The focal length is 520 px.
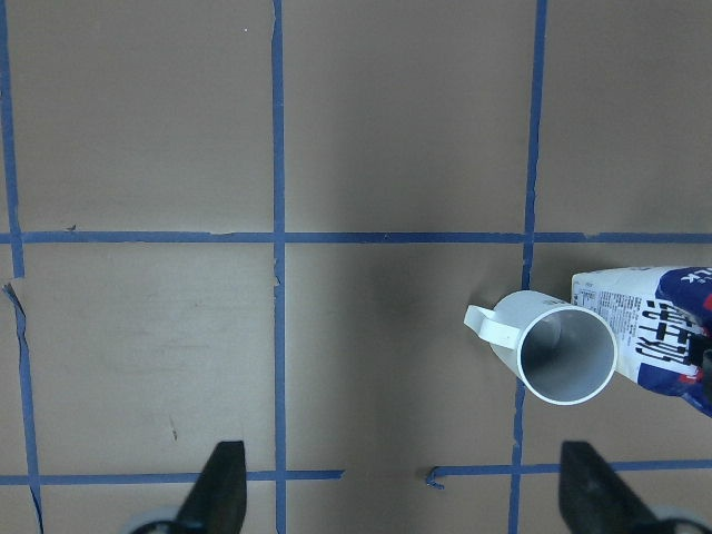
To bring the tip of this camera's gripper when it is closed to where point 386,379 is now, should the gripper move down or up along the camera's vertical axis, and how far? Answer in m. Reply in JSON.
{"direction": "down", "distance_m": 0.052}

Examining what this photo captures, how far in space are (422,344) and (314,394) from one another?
0.384 feet

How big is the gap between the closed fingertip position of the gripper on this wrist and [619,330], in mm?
338

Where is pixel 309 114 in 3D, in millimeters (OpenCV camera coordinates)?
(-45, -142, 473)

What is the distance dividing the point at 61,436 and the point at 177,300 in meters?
0.176

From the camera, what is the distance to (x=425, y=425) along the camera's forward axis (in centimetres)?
51.8

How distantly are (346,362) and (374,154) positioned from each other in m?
0.202

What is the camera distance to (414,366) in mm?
510

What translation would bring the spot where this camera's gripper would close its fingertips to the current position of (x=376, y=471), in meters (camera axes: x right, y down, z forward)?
(0.005, 0.147, 0.361)

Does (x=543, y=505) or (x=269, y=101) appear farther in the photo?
(x=543, y=505)

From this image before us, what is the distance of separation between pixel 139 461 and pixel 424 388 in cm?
28.9

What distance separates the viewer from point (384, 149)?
1.577 feet

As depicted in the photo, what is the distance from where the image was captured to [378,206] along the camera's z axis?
487mm

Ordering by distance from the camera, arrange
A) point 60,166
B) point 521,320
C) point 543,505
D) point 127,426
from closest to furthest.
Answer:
1. point 521,320
2. point 60,166
3. point 127,426
4. point 543,505

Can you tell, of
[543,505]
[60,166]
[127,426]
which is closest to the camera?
[60,166]

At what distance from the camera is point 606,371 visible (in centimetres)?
42.6

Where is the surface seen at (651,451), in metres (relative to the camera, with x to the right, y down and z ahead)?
(0.305, 0.190, 0.537)

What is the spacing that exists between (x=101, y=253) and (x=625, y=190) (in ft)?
1.643

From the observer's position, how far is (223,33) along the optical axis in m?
0.460

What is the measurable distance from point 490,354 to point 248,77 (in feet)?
1.145

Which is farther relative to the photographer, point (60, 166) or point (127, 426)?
point (127, 426)

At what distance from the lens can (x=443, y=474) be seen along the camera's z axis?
1.723 ft

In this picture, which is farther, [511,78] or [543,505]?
[543,505]

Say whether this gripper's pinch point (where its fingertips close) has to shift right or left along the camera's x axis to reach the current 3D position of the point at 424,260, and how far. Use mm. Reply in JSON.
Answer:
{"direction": "right", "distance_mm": 51}

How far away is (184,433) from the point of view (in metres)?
0.505

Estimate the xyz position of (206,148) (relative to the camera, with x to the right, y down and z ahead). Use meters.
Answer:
(-0.139, -0.110, 0.471)

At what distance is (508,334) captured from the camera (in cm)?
42.4
